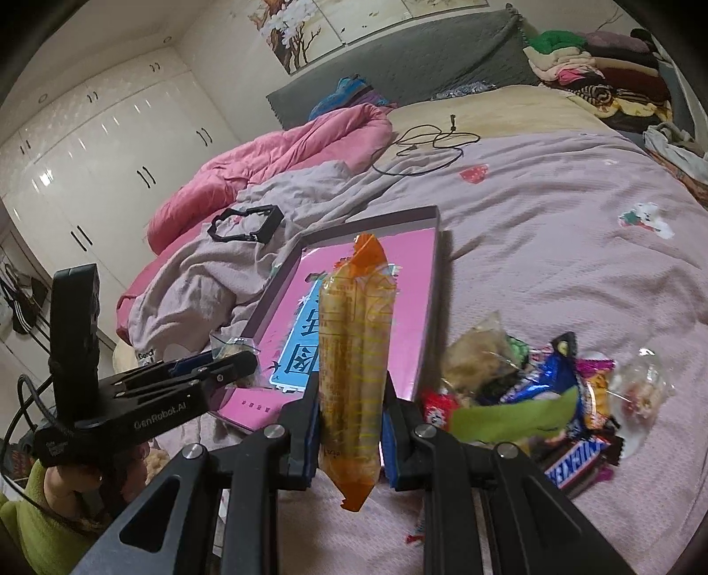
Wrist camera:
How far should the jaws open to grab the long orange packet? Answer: 2.4cm
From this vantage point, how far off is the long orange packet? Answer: 9.3cm
